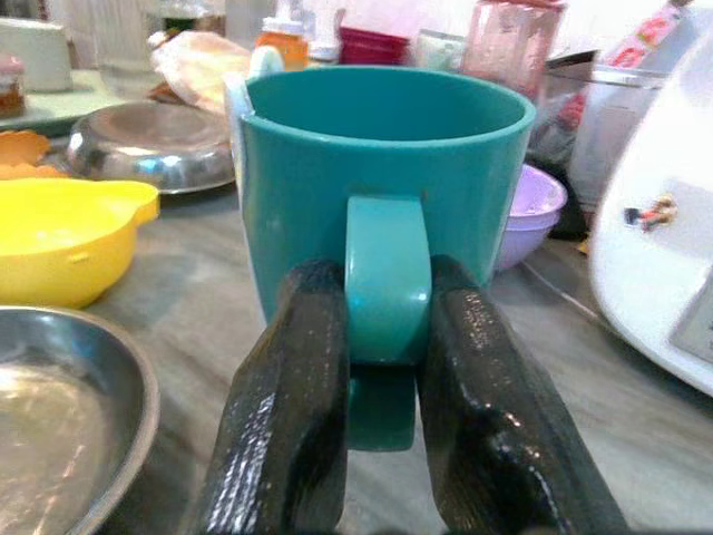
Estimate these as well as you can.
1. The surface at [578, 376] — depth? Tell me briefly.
28.9 centimetres, roughly.
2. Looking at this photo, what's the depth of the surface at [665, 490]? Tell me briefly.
About 22.2 centimetres.
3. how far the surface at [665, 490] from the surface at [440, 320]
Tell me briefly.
23.5 centimetres
